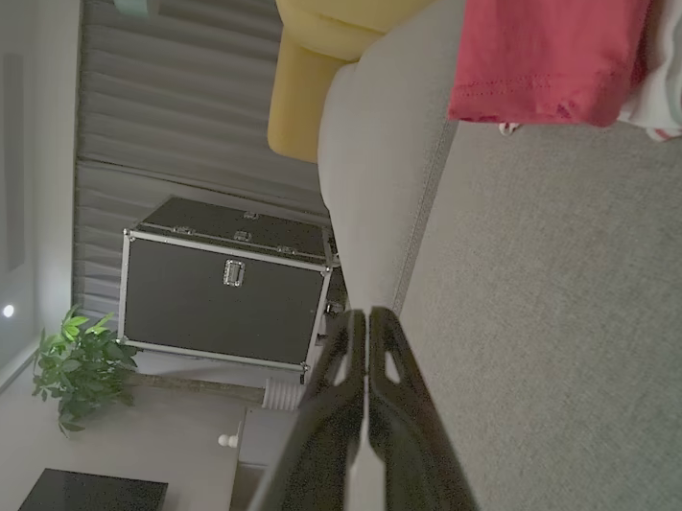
Query: What distance is there between the black flight case at pixel x=222, y=290 and the plant at pixel x=79, y=369 in centimetres? Just the number.
Result: 122
Query: Could you estimate how far the spot at pixel x=33, y=427 is from the camera in centimetres? Just the number.
Result: 308
Query: Is the distance from the camera to the spot at pixel x=95, y=182 greater than the distance to the plant at pixel x=79, y=369? Return a boolean.
Result: true
Query: how far apart the spot at pixel x=329, y=260 and the spot at pixel x=95, y=182
Answer in centimetres. Just the number.
Result: 206
Query: Out of the spot at pixel x=288, y=348 and the spot at pixel x=673, y=79, which one is the farther away?
Result: spot at pixel x=288, y=348
